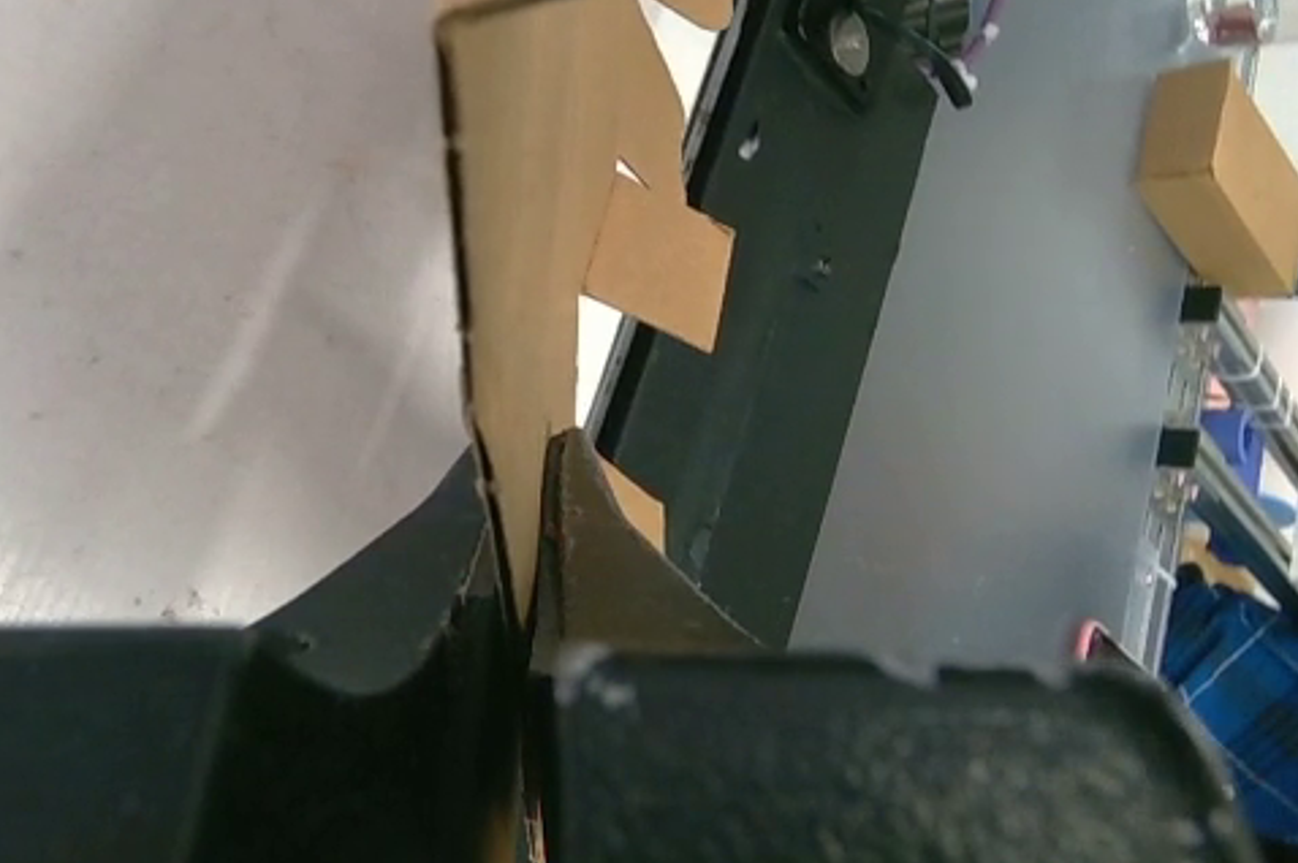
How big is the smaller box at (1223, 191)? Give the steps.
Physical size ≈ 18.8 cm
Edges: (1157, 81), (1286, 295)
Apparent size = √((1286 - 1157)² + (295 - 81)²) = 250 px
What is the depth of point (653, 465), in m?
0.41
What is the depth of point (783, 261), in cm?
46.7
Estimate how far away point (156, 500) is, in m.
0.28
